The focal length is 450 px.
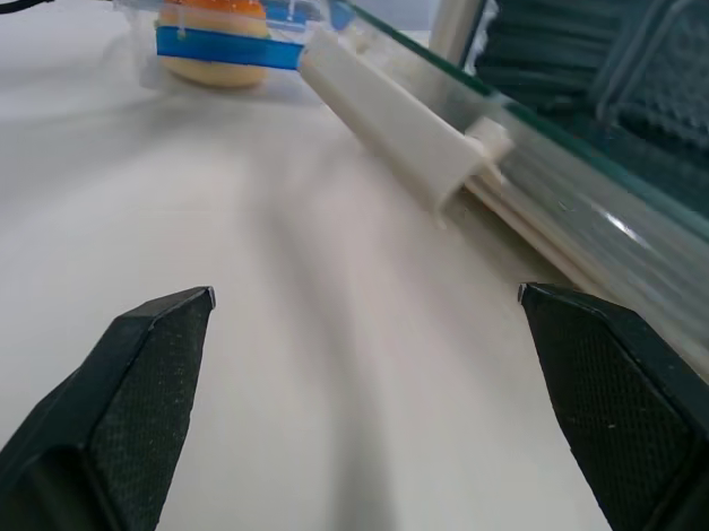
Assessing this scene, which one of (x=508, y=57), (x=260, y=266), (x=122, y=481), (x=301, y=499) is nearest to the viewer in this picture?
(x=122, y=481)

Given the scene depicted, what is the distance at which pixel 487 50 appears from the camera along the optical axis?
0.315 metres

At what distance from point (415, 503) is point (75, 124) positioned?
0.994ft

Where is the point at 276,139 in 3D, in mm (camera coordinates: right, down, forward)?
(-58, -93, 329)

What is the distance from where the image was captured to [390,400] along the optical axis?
171 mm

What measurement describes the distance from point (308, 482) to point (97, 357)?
0.314 feet

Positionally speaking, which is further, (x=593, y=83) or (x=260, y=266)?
(x=593, y=83)

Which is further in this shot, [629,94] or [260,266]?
[629,94]

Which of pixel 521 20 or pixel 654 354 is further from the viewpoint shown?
pixel 521 20

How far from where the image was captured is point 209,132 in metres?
0.317

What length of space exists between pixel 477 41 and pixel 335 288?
0.212m

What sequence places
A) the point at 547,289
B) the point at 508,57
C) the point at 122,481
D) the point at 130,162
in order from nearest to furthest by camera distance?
the point at 122,481
the point at 547,289
the point at 130,162
the point at 508,57

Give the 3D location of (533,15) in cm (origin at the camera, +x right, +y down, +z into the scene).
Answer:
(12.7, -17.9, 31.6)

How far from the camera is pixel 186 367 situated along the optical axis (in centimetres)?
8.5

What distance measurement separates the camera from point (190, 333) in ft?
0.286

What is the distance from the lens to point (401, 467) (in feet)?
0.493

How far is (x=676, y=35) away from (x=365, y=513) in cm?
42.1

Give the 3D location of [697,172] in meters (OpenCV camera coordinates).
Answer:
(0.274, -0.075, 0.356)

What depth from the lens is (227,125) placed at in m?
0.331

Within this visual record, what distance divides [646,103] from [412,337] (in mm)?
339

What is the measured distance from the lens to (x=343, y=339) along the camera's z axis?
0.190 metres

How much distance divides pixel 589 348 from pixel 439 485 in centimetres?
9.3

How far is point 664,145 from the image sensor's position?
38.0 centimetres
